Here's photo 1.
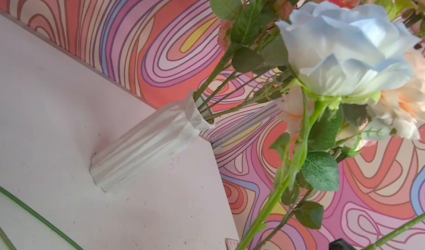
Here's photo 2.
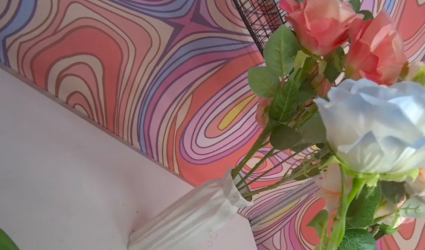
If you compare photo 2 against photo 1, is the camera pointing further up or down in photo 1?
Down.
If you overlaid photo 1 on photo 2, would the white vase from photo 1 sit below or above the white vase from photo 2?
Above.
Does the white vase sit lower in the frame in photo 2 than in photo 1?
Yes.
